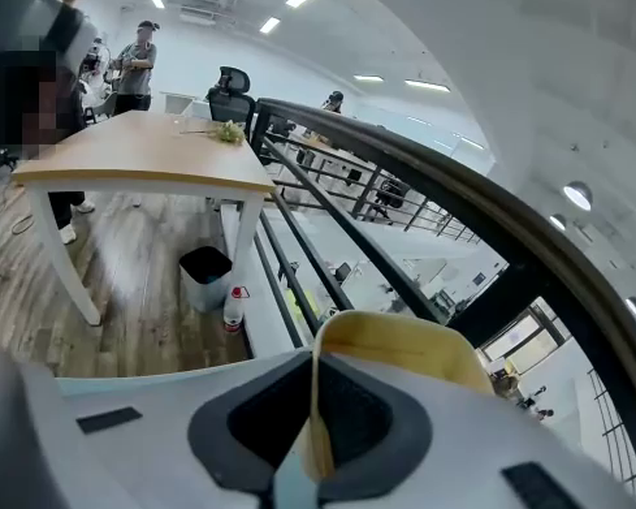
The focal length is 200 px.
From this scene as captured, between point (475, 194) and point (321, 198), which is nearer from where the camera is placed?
point (475, 194)

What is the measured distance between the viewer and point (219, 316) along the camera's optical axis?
38.10 inches

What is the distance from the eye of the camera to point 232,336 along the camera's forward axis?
917mm

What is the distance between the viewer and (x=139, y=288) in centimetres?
86.5

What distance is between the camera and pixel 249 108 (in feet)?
4.120

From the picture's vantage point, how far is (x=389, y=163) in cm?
36.2

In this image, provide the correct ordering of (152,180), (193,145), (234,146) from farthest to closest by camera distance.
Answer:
1. (234,146)
2. (193,145)
3. (152,180)

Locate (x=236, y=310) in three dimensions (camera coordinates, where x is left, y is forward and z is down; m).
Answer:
(0.359, 0.813, 0.246)

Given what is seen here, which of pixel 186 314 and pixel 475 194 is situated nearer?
pixel 475 194

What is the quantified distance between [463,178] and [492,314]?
0.204m

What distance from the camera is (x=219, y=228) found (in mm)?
1498

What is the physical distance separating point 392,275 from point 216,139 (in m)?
0.956

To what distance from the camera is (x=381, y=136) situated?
37.4 centimetres

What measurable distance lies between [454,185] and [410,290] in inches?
8.16

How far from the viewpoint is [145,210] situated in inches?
51.01

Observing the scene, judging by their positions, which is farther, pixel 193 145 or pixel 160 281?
pixel 160 281

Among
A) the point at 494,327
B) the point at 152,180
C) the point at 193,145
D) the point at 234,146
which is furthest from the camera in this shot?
the point at 234,146

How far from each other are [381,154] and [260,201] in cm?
42.6

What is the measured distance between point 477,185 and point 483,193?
0.049 ft

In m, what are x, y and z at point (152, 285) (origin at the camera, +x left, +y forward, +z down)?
(0.932, 0.917, 0.179)

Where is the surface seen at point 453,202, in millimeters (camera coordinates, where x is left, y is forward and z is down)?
(-211, 266, -81)

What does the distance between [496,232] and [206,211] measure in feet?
6.200

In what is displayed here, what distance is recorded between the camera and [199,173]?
1.574 ft
